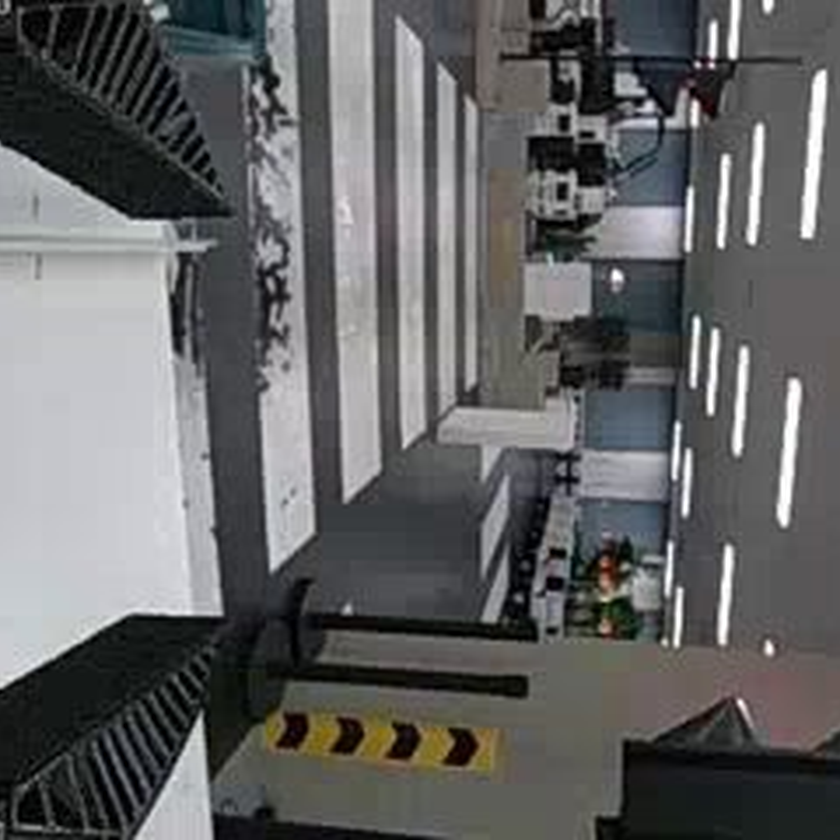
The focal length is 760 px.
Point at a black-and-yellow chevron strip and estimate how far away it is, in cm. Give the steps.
Position in the image: (327, 736)
Edge pixels: (263, 730), (493, 752)
Span in the image = sqrt((493 - 263)**2 + (752 - 730)**2) = 231 px
Physical span ~ 76.2 cm
Distance = focal length * physical span / span in the image = 760 * 76.2 / 231 = 250.7 cm
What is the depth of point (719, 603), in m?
9.139
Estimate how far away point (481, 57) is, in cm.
592.2
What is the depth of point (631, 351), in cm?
1428.6
